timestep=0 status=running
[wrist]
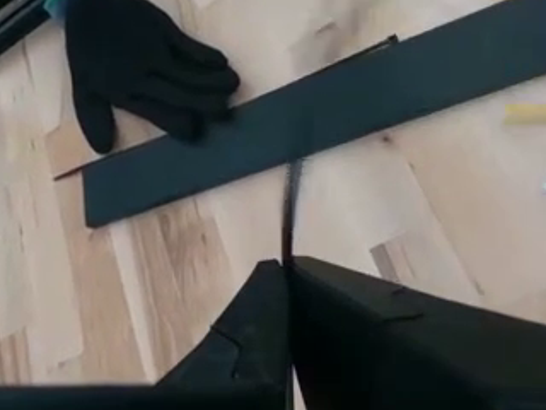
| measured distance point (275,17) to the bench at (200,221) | 159 millimeters |
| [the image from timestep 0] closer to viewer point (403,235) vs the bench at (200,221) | point (403,235) |
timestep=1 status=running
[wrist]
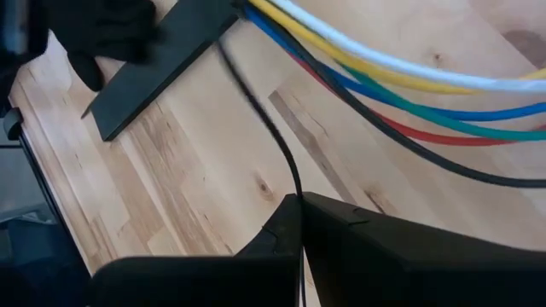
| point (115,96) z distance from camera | 306 millimeters |
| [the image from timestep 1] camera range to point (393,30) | 177 millimeters |
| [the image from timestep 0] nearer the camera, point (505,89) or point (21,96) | point (505,89) |
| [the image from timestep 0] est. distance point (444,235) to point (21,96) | 396 millimeters |
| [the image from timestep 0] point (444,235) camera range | 328 millimeters |
